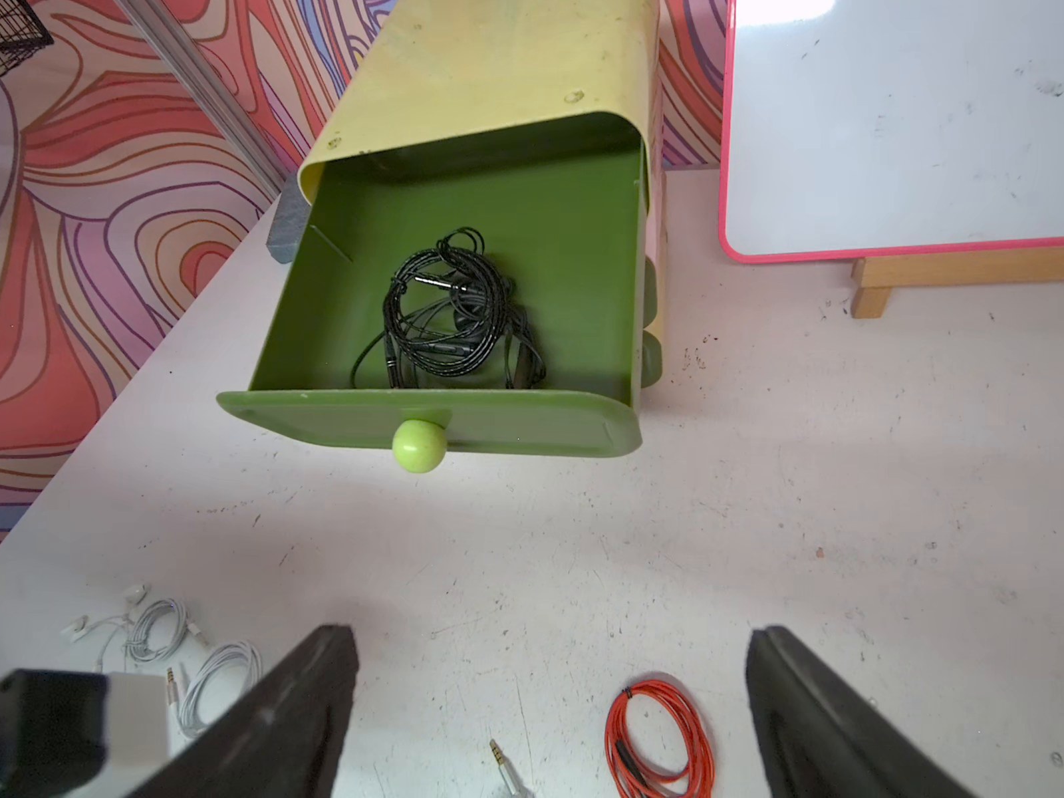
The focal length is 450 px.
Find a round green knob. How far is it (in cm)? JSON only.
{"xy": [418, 436], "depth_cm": 19.6}
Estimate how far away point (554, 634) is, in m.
0.310
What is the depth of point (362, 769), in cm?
29.8
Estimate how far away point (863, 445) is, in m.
0.321
